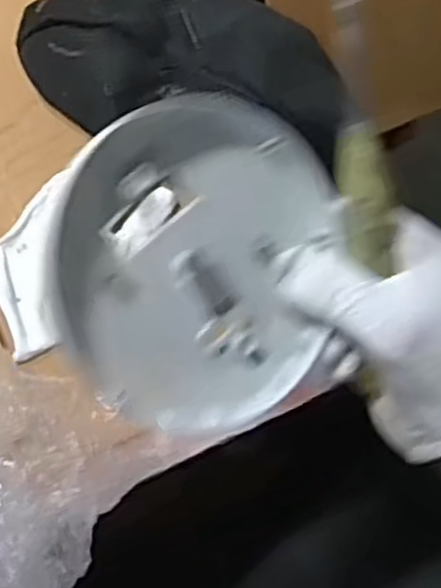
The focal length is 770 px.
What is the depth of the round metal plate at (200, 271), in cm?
33.2
